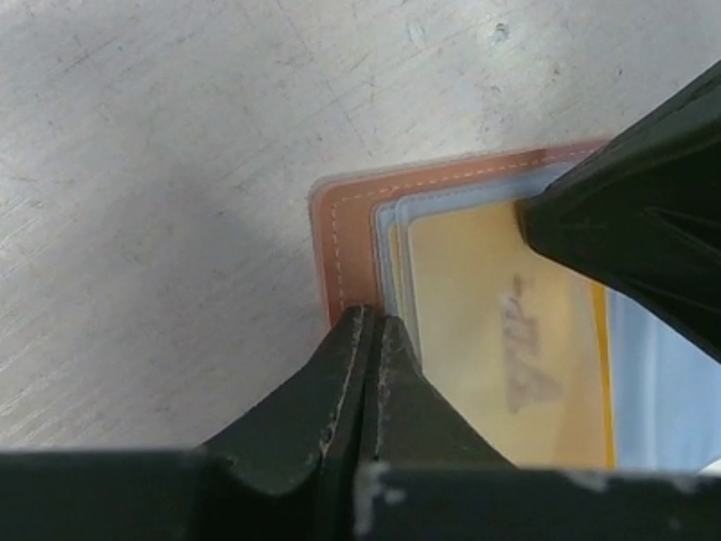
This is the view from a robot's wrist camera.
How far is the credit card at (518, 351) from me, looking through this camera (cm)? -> Roughly 17.2 centimeters from the viewpoint.
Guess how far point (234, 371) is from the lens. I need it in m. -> The camera is 0.148 meters from point (234, 371).
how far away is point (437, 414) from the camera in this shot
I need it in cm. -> Roughly 9.1 centimeters.
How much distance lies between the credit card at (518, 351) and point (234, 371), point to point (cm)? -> Best guess: 6.9 centimeters.
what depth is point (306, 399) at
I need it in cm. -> About 9.6 centimeters from the camera.
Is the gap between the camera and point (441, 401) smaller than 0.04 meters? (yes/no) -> No
